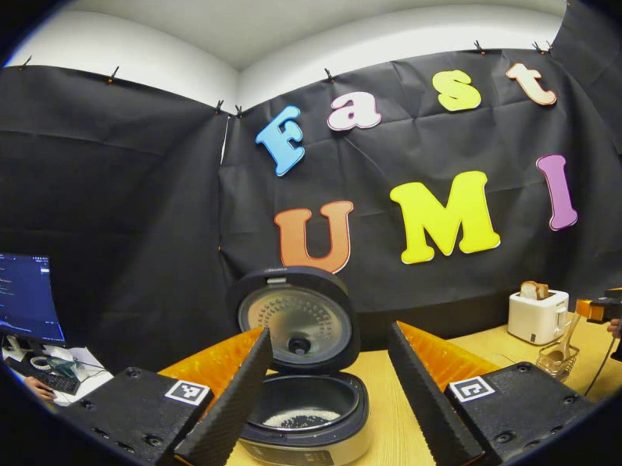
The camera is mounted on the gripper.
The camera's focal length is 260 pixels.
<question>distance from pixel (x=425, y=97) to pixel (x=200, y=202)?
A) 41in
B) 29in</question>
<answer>A) 41in</answer>
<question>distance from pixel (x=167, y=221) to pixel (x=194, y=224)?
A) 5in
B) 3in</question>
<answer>A) 5in</answer>
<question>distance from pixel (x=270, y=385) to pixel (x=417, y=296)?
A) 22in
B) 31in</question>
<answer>A) 22in</answer>
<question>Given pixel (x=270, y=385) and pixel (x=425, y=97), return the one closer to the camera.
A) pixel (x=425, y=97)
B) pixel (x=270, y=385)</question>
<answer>B) pixel (x=270, y=385)</answer>
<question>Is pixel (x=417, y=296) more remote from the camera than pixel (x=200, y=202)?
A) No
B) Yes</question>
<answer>A) No</answer>
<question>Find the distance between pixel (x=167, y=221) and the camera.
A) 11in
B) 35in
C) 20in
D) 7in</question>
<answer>B) 35in</answer>
